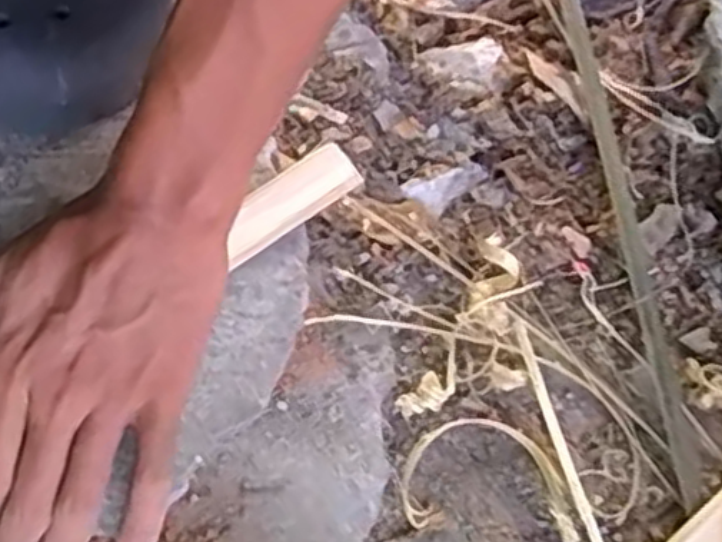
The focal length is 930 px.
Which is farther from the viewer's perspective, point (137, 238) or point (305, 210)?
point (305, 210)

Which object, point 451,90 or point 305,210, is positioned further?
point 451,90

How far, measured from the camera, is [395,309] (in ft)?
1.586

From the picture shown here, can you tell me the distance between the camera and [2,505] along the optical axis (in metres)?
0.352

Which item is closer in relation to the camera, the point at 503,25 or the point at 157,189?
the point at 157,189

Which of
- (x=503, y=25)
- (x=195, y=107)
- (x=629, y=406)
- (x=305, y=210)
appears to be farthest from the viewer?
(x=503, y=25)

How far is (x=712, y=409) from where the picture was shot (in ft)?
1.606

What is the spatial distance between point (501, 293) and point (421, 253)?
0.045 metres

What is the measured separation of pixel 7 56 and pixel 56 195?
0.068 meters

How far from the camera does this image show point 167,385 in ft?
1.233

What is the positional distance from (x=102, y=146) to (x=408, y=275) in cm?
17.0

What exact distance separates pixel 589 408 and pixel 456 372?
68 millimetres

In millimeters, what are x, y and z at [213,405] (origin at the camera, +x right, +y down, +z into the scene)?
(-64, 58, 396)

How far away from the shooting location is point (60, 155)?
17.16 inches

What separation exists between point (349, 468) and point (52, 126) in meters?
0.218

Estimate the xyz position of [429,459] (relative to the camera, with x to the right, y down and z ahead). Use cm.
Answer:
(3.3, 9.4, 47.2)

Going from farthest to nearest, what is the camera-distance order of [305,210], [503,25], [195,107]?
[503,25], [305,210], [195,107]

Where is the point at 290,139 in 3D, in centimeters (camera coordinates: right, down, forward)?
(-3.8, -7.0, 49.4)

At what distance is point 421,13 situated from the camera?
1.761 ft

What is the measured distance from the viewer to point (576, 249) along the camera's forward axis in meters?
0.511

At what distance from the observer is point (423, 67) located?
525mm

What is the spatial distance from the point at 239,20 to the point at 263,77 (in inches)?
1.02

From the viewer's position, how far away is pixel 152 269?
0.370m
